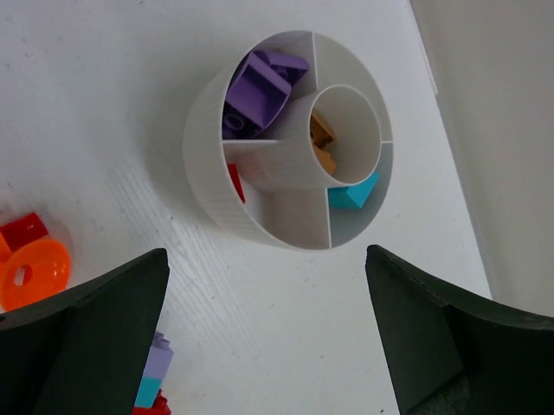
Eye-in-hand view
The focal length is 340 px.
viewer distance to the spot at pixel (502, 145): 0.47 meters.
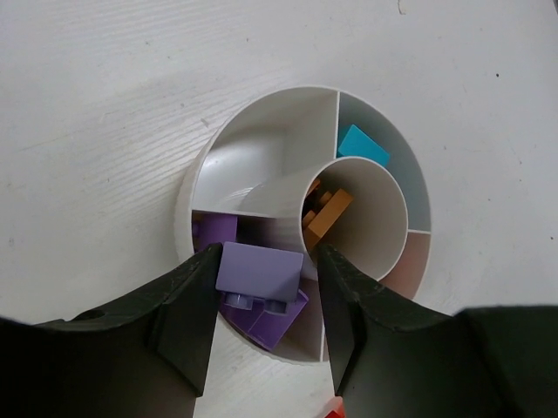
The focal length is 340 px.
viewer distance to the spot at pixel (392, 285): 0.22 meters.
